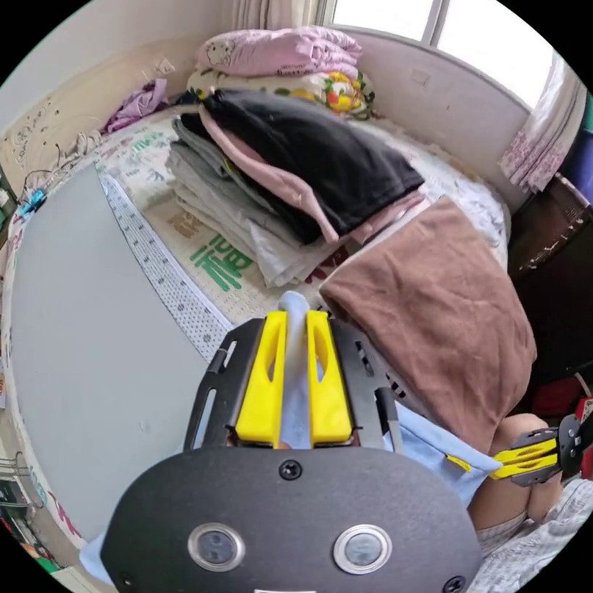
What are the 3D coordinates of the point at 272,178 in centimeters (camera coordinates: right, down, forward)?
(-3.4, -17.1, 27.2)

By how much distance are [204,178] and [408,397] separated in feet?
1.629

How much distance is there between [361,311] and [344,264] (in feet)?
0.192

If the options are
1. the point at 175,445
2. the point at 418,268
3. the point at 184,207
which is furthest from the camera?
the point at 184,207

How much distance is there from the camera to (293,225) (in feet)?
0.936

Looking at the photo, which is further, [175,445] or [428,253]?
[428,253]

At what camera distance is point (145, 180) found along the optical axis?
1.446ft

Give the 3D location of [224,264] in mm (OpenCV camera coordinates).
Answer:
(-118, -54, 325)

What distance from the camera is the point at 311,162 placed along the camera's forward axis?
272mm

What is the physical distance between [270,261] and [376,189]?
196 millimetres

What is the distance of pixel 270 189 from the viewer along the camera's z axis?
11.01 inches

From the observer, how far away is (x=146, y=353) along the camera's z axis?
224mm

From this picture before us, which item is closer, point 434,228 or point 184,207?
point 434,228

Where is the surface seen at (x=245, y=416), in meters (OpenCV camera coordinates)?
(-0.018, 0.042, 0.064)

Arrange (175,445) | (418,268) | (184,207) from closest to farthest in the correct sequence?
1. (175,445)
2. (418,268)
3. (184,207)

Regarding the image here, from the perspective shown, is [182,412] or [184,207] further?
[184,207]

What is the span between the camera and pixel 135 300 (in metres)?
0.260

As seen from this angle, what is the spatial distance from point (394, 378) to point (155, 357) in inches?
12.45

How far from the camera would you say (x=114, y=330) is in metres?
0.235

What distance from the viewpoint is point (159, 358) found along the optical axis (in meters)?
0.223

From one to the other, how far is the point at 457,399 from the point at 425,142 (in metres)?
1.333

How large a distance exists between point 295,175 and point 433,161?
3.072 feet

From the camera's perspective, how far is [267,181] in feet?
0.907
